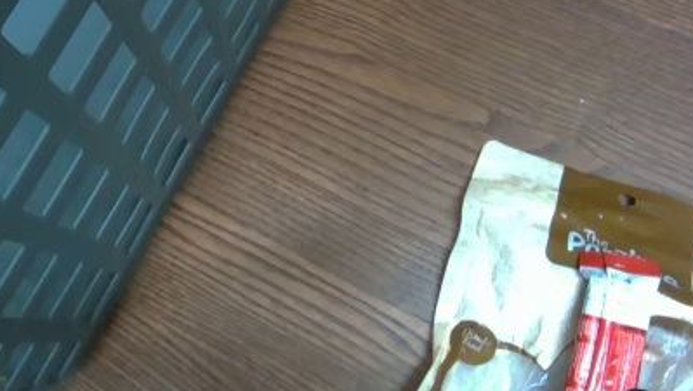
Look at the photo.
[INFO] the beige snack bag at <495, 231> distance from lens (inches): 11.9
[INFO] point <257, 174> distance from lens (inches): 12.6
[INFO] point <504, 249> distance from lens (inches): 11.7
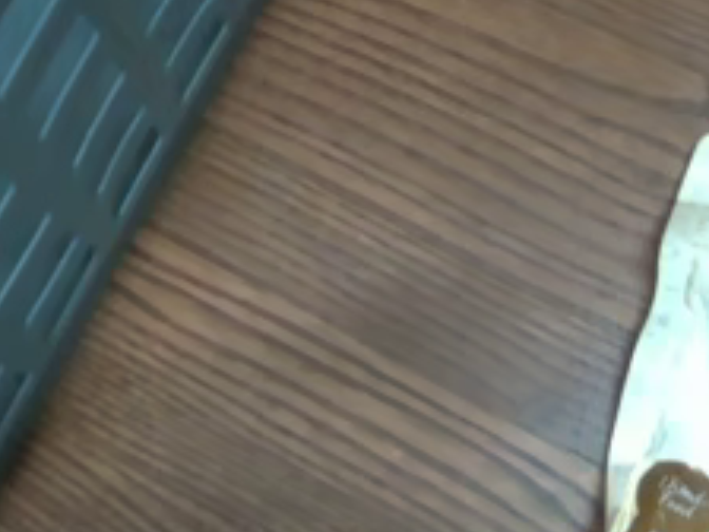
[INFO] point <704, 527> distance from lens (inches): 10.7
[INFO] point <49, 207> distance from lens (inches): 9.0
[INFO] point <200, 118> distance from lens (inches): 13.0
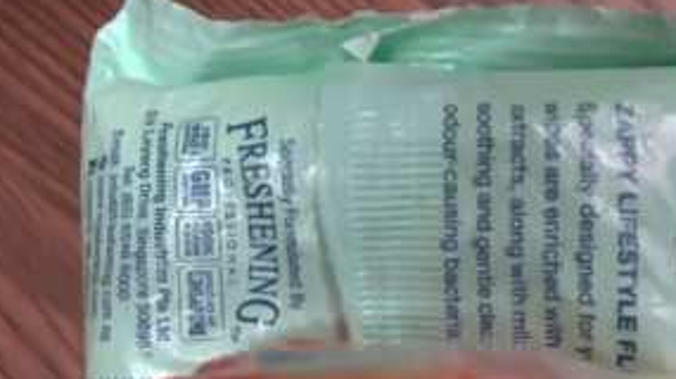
[INFO] the pale green wipes pack at <449, 176> distance from lens (inches): 2.7
[INFO] point <119, 349> distance from lens (inches): 3.0
[INFO] point <219, 202> distance from lens (inches): 2.9
